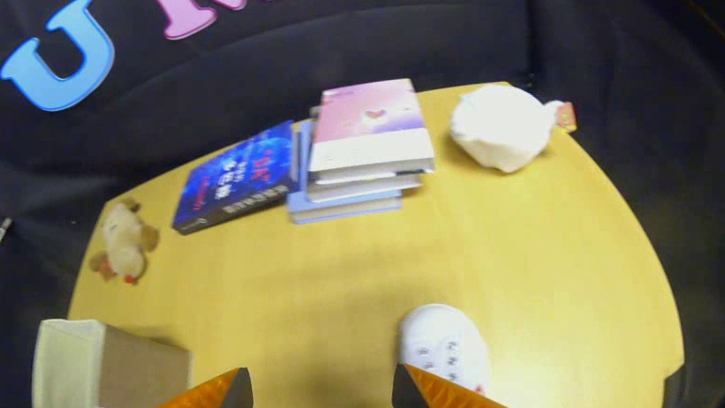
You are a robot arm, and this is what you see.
Looking at this photo, is the small plush toy @ (x=125, y=241) or the point at (x=273, y=356) farther from where the picture was taken? -> small plush toy @ (x=125, y=241)
Looking at this photo, is the dark blue book @ (x=235, y=178) or the yellow wooden table @ (x=322, y=295) farther from where the picture was taken? -> dark blue book
Looking at this photo, is the white shoe @ (x=445, y=347) or the point at (x=246, y=274) farther from where the picture was taken? -> point at (x=246, y=274)
Looking at this photo, is the point at (x=542, y=93) or the beige storage box @ (x=102, y=375) farther from where the picture was taken? -> point at (x=542, y=93)
Looking at this photo, is the point at (x=480, y=257) or the point at (x=436, y=78) farther from where the picture was taken? -> point at (x=436, y=78)
Looking at this photo, is the point at (x=199, y=362) or the point at (x=438, y=71) farther from where the picture was taken? -> point at (x=438, y=71)
The small plush toy @ (x=125, y=241) is how far from the white shoe @ (x=445, y=347)? Measure in cm. Number only. -> 60.7
